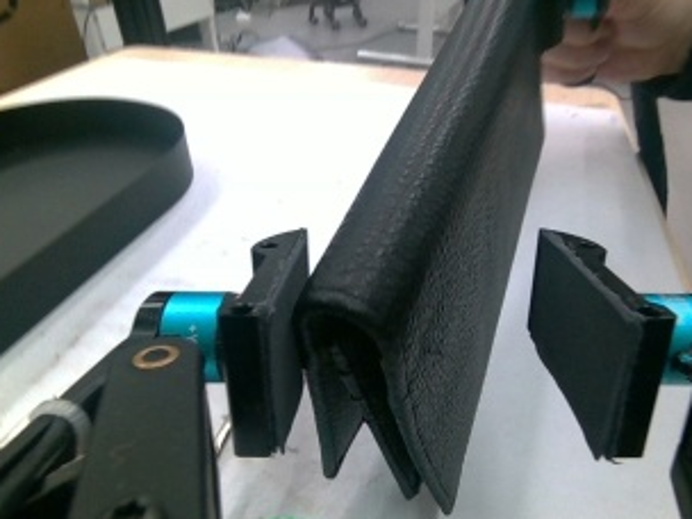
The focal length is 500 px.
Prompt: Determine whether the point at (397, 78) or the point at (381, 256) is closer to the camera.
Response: point at (381, 256)

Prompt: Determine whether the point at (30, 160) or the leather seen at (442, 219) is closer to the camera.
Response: leather seen at (442, 219)

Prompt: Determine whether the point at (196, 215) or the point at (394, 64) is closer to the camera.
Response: point at (196, 215)

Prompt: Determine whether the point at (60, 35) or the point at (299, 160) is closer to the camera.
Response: point at (299, 160)

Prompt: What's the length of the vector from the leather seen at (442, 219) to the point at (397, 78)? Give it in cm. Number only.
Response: 44.2

